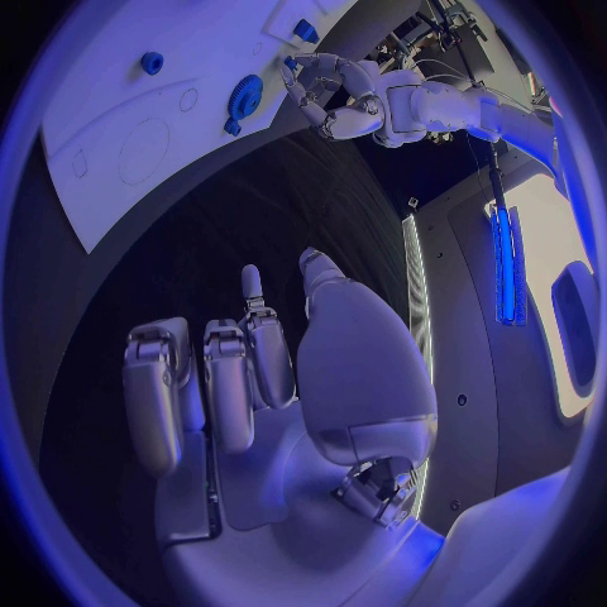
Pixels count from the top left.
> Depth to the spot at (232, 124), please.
Around 19.5 centimetres.
